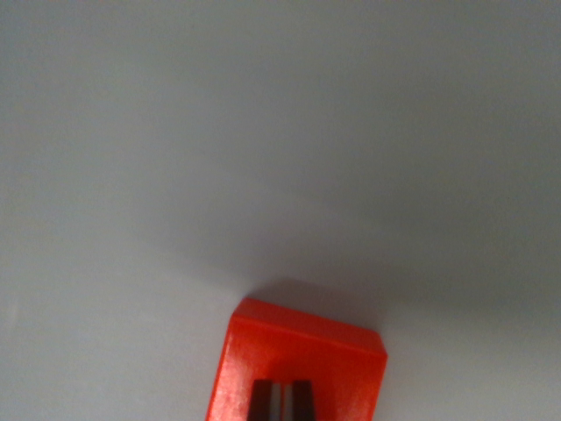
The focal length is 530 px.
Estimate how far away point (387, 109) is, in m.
0.162
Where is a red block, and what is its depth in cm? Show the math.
Position in the image: (279, 344)
Edge pixels: (221, 358), (377, 395)
Size in the image = √((377 - 221)² + (395 - 358)²) = 160 px
Physical size ≈ 4.4 cm
Depth = focal length · physical size / size in the image = 530 · 4.4 / 160 = 14.6 cm
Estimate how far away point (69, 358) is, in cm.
17.5
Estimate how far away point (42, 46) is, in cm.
16.8
